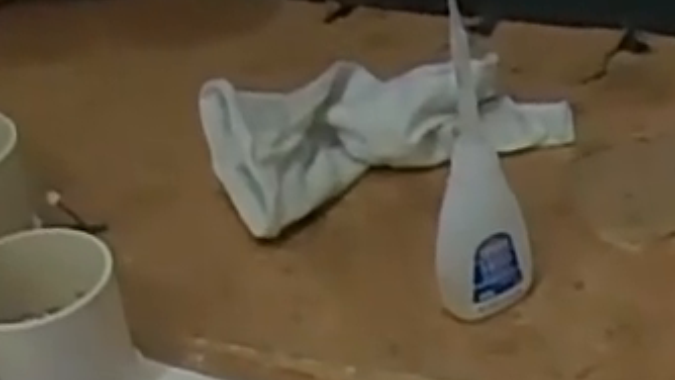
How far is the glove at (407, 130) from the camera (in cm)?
52.6
